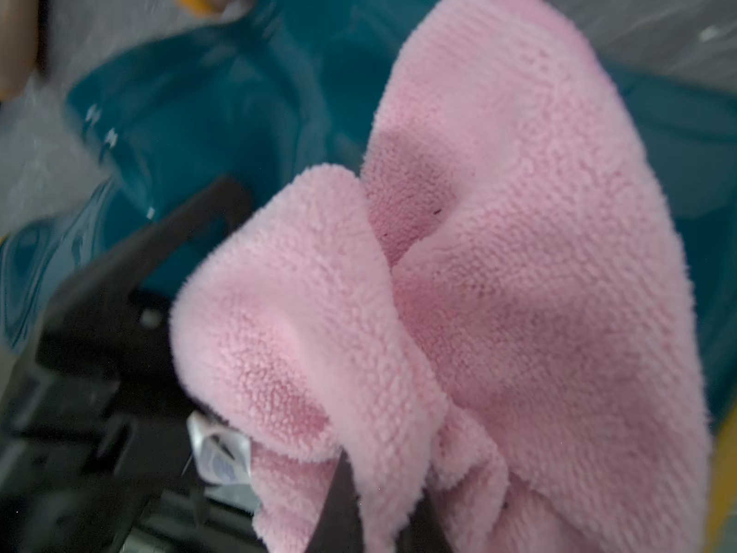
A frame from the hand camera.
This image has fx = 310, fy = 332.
[request] what is distance of the surface at (664, 140) to the camera
No need to be exact.
[reply] 12 centimetres.
[request] Find the distance between the surface at (533, 83) and the camera. No need to be exact.
[reply] 7 centimetres.
[request] Depth reading at the surface at (350, 485)? No need to be exact.
[reply] 6 centimetres.
[request] does the surface at (123, 43) exceed 65 centimetres in distance from the camera
Answer yes or no.
[reply] No.
[request] Find the depth of the surface at (14, 419). No need to be exact.
[reply] 8 centimetres.
